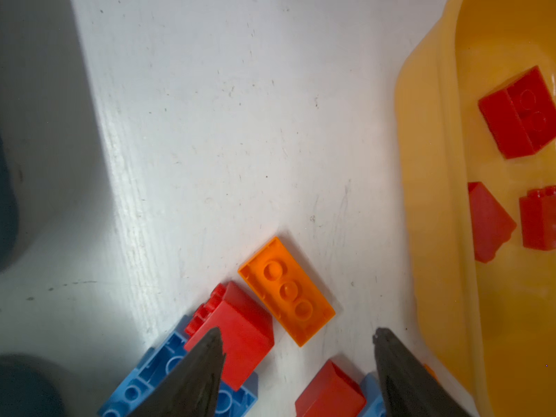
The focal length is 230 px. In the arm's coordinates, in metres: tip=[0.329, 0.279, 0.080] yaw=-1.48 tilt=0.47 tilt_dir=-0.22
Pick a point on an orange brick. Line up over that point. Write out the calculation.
Orange brick: at (272, 272)
Where the gripper would land: (279, 286)
Error right in the image ≈ -0.004 m
Error up in the image ≈ 0.007 m
Image right, in the arm's axes = (cos(yaw), sin(yaw)) = (cos(-1.48), sin(-1.48)) = (0.091, -0.996)
Image up, in the arm's axes = (-sin(yaw), cos(yaw)) = (0.996, 0.091)
Move = error right · image right + error up · image up = -0.004 · (0.091, -0.996) + 0.007 · (0.996, 0.091) = (0.007, 0.005) m
Goal = tip + move = (0.329, 0.279) + (0.007, 0.005) = (0.336, 0.284) m
Length of the move = √(0.007² + 0.005²) = 0.009 m
Already lined up (within 0.02 m)? 0.009 < 0.02, so yes
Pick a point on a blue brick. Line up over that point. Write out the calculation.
Blue brick: at (369, 381)
Where the gripper would land: (279, 286)
Error right in the image ≈ 0.067 m
Error up in the image ≈ -0.072 m
Image right, in the arm's axes = (cos(yaw), sin(yaw)) = (cos(-1.48), sin(-1.48)) = (0.091, -0.996)
Image up, in the arm's axes = (-sin(yaw), cos(yaw)) = (0.996, 0.091)
Move = error right · image right + error up · image up = 0.067 · (0.091, -0.996) + (-0.072) · (0.996, 0.091) = (-0.066, -0.073) m
Goal = tip + move = (0.329, 0.279) + (-0.066, -0.073) = (0.263, 0.206) m
Length of the move = √((-0.066)² + (-0.073)²) = 0.098 m
Already lined up (within 0.02 m)? 0.098 ≥ 0.02, so no
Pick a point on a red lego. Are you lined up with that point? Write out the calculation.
Red lego: at (520, 112)
Where the gripper would land: (279, 286)
Error right in the image ≈ 0.168 m
Error up in the image ≈ 0.109 m
Image right, in the arm's axes = (cos(yaw), sin(yaw)) = (cos(-1.48), sin(-1.48)) = (0.091, -0.996)
Image up, in the arm's axes = (-sin(yaw), cos(yaw)) = (0.996, 0.091)
Move = error right · image right + error up · image up = 0.168 · (0.091, -0.996) + 0.109 · (0.996, 0.091) = (0.124, -0.157) m
Goal = tip + move = (0.329, 0.279) + (0.124, -0.157) = (0.453, 0.122) m
Length of the move = √(0.124² + (-0.157)²) = 0.200 m
Lined up (within 0.02 m)? 0.200 ≥ 0.02, so no
